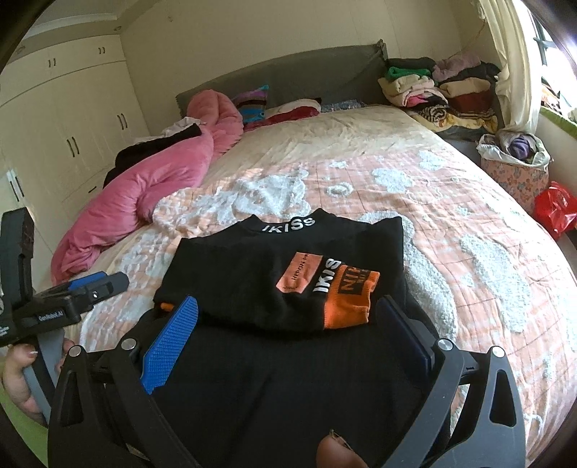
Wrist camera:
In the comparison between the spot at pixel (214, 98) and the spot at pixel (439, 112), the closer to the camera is the spot at pixel (439, 112).
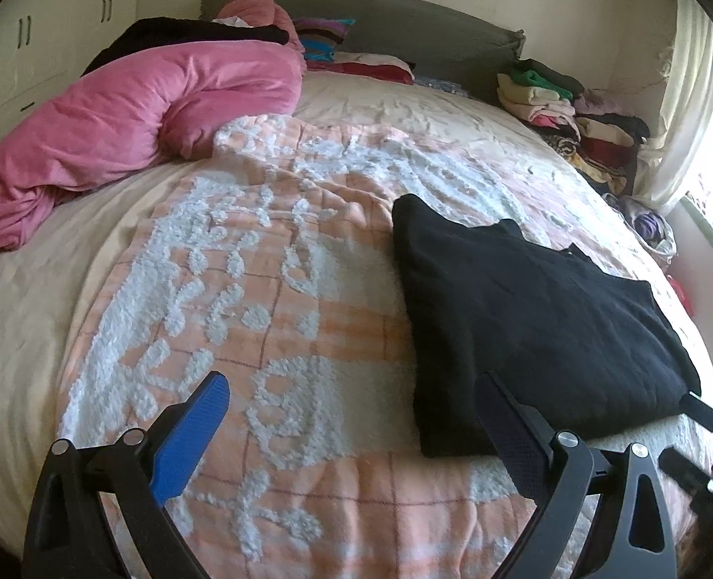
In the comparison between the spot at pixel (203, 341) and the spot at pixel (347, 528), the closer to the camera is the spot at pixel (347, 528).
